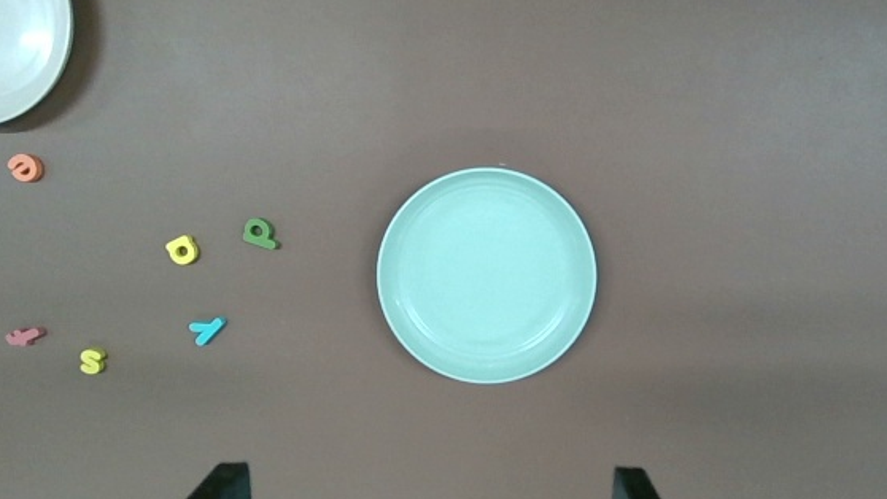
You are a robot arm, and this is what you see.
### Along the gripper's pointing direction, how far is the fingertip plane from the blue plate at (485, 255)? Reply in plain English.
The fingertips would come level with the blue plate at (485, 255) after a forward move of 41.4 cm.

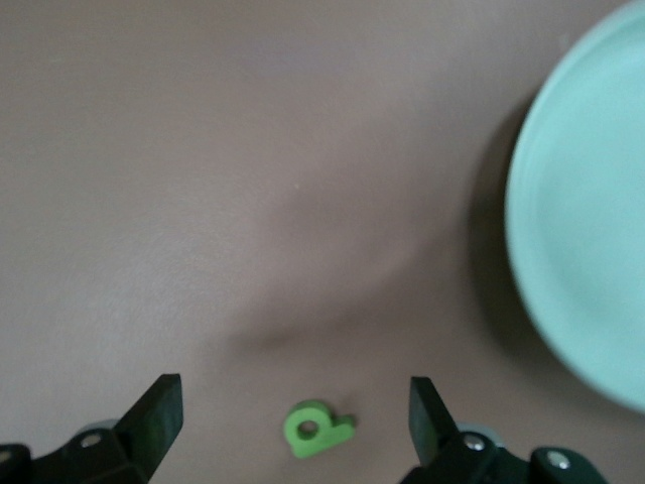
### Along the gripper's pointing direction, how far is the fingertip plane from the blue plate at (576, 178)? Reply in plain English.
The fingertips would come level with the blue plate at (576, 178) after a forward move of 4.3 cm.

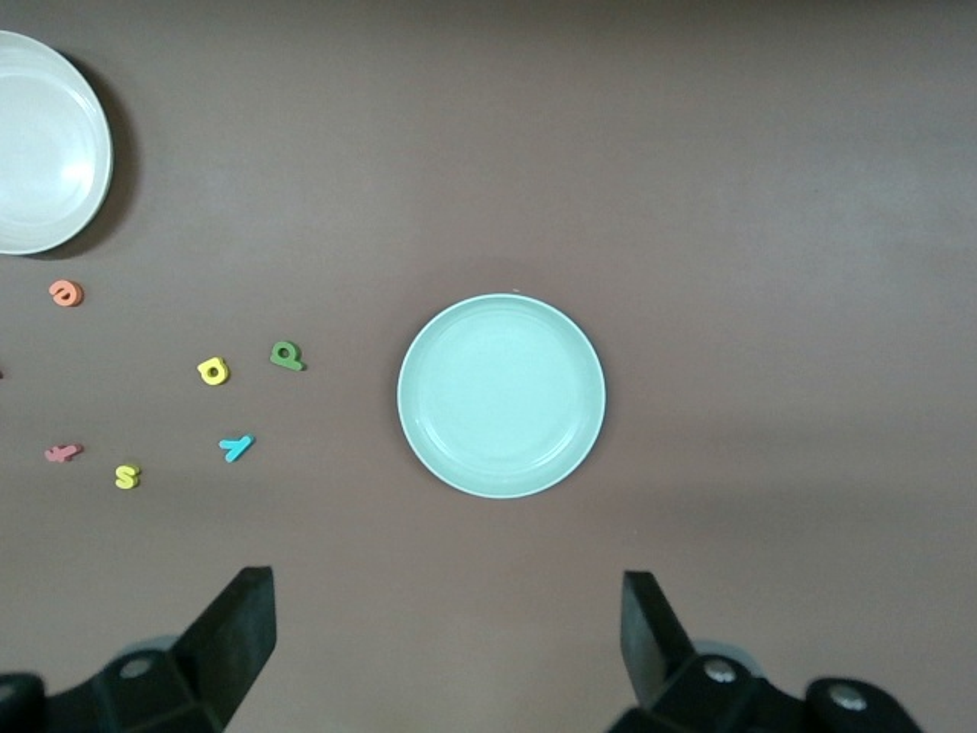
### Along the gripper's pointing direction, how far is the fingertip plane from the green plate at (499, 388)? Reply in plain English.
The fingertips would come level with the green plate at (499, 388) after a forward move of 42.2 cm.

